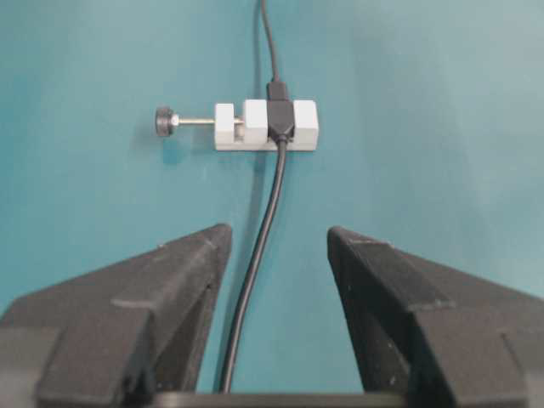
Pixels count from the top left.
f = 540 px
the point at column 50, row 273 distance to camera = 11.2 in.
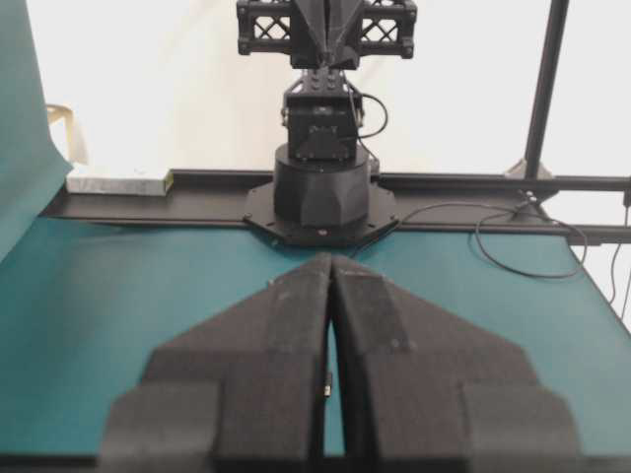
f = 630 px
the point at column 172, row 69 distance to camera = 44.9 in.
